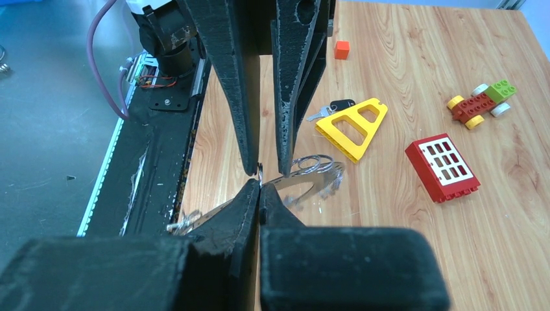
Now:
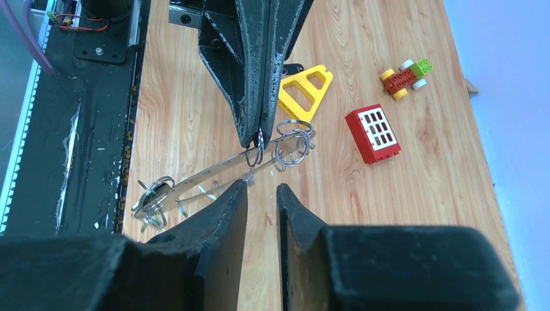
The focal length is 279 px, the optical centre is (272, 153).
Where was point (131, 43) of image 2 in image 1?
[193, 93]
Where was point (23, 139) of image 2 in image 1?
[104, 176]
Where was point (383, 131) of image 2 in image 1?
[453, 164]
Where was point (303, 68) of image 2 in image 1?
[354, 103]
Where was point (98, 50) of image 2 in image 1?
[166, 101]
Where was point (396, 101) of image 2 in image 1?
[471, 130]
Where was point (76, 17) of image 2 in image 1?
[154, 78]
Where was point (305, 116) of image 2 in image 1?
[356, 150]
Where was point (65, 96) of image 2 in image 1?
[138, 140]
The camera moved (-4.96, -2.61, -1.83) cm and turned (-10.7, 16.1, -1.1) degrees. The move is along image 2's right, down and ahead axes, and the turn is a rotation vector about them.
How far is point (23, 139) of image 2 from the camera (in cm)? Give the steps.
Match in image 1: (104, 176)
Lens distortion: small
With the camera's turn undone = (104, 176) rotated by (10.7, -16.1, 1.1) degrees = (-30, 118)
Parallax in x = -30 - 23 = -53 px
Pixels from centre = -30 - 272 = -302 px
Depth = (focal length · move right - pixels from centre · move ahead) / parallax = (279 · (-4.96) - (-302) · (-1.83)) / (-53) = (-1383.84 - 552.66) / (-53) = -1936.5 / (-53) = 36.5 cm
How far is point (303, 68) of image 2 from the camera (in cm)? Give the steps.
Match in image 1: (354, 103)
Lens distortion: small
With the camera's turn undone = (354, 103) rotated by (10.7, -16.1, 1.1) degrees = (277, 51)
Parallax in x = 277 - 303 = -26 px
Pixels from centre = 277 - 272 = 5 px
Depth = (focal length · move right - pixels from centre · move ahead) / parallax = (279 · (-4.96) - 5 · (-1.83)) / (-26) = (-1383.84 - (-9.15)) / (-26) = -1374.69 / (-26) = 52.9 cm
